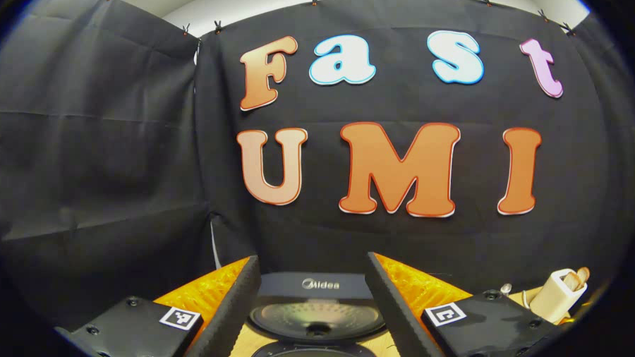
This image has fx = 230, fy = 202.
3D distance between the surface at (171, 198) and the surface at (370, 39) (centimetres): 106.0
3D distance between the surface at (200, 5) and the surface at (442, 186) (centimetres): 181.8
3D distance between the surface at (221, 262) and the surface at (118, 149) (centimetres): 83.6
